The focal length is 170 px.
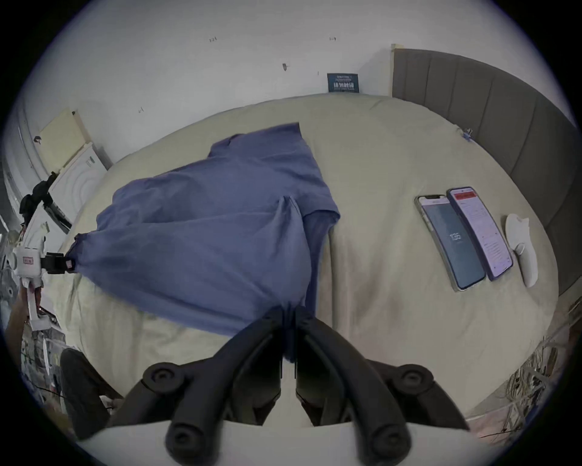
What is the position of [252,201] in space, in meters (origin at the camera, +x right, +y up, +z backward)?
(-0.051, 0.042, -0.225)

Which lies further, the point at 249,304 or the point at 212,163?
the point at 212,163

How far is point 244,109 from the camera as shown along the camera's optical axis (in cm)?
68.5

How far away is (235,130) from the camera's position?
45.9cm

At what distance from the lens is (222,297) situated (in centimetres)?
16.2

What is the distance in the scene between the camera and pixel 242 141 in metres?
0.310

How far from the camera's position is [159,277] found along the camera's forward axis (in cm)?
17.9

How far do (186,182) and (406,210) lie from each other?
0.360 meters

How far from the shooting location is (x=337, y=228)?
0.642ft

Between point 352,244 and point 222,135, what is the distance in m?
0.496

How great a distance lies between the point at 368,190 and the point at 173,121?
1.215 m

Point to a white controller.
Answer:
(522, 249)

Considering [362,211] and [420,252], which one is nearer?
[420,252]

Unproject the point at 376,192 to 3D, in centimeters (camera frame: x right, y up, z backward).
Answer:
(12.2, 5.7, -22.1)

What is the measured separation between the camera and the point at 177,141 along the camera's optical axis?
0.572m

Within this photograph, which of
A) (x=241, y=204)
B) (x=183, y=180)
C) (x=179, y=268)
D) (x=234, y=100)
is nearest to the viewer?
(x=179, y=268)

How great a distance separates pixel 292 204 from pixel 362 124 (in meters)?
0.337

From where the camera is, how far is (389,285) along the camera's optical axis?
5.97 inches

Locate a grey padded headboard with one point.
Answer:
(490, 126)
